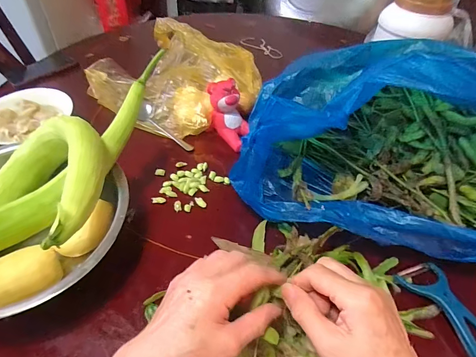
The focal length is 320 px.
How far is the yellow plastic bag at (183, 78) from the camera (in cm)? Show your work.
Edge pixels: (85, 77), (261, 77)
True size ~ 37.4 cm
Apparent size = 261 - 85 = 176 px
Depth = focal length * true size / apparent size = 320 * 37.4 / 176 = 68.0 cm
